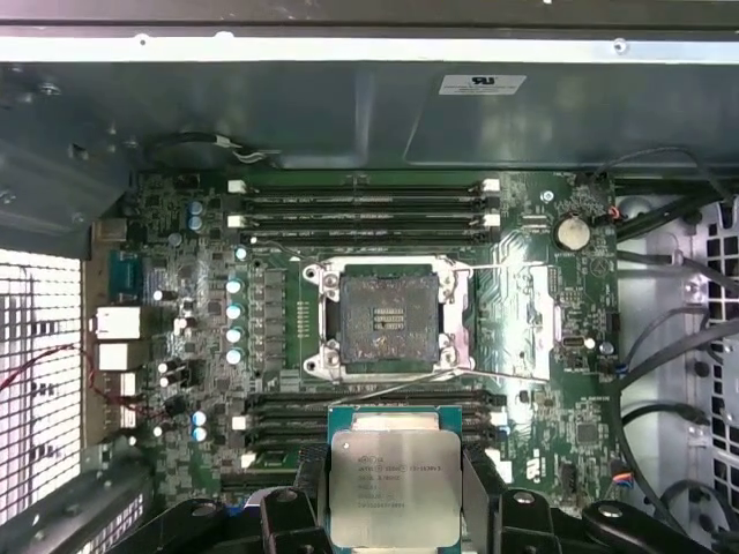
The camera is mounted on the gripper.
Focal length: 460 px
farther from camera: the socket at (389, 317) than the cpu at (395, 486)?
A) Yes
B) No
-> A
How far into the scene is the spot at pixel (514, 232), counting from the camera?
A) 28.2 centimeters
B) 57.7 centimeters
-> A
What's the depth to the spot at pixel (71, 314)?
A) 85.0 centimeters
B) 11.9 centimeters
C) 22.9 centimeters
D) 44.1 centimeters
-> C
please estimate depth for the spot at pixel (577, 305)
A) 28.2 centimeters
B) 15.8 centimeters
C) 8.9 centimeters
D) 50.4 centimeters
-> A
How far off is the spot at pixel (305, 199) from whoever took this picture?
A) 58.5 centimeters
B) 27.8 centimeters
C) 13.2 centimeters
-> B
